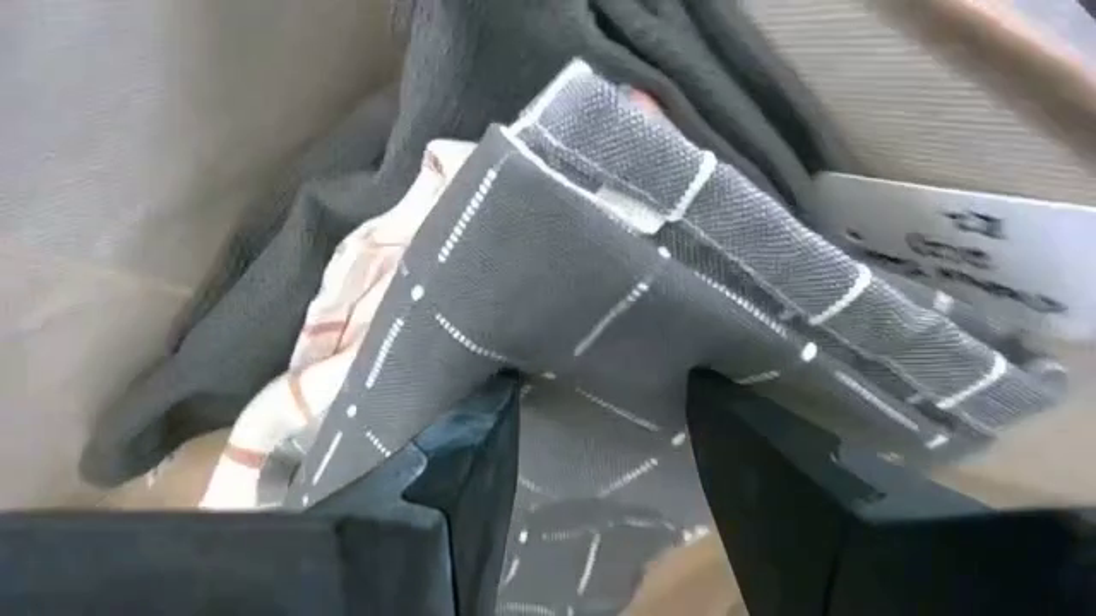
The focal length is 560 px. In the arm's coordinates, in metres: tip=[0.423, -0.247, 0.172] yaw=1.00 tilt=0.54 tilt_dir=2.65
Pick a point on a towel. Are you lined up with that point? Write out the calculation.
Towel: pixel (687, 293)
Going straight down, the gripper lands at: (598, 403)
Gap right in the picture ≈ 0.015 m
Gap up in the picture ≈ 0.018 m
Picture right, in the arm's axes = (cos(yaw), sin(yaw)) = (cos(1.00), sin(1.00)) = (0.540, 0.841)
Picture up, in the arm's axes = (-sin(yaw), cos(yaw)) = (-0.841, 0.540)
Move = gap right × picture right + gap up × picture up = 0.015 × (0.540, 0.841) + 0.018 × (-0.841, 0.540) = (-0.007, 0.022) m
Target = tip + move = (0.423, -0.247) + (-0.007, 0.022) = (0.416, -0.225) m
Length of the move = √((-0.007)² + 0.022²) = 0.023 m
Lined up (within 0.02 m)? 0.023 ≥ 0.02, so no
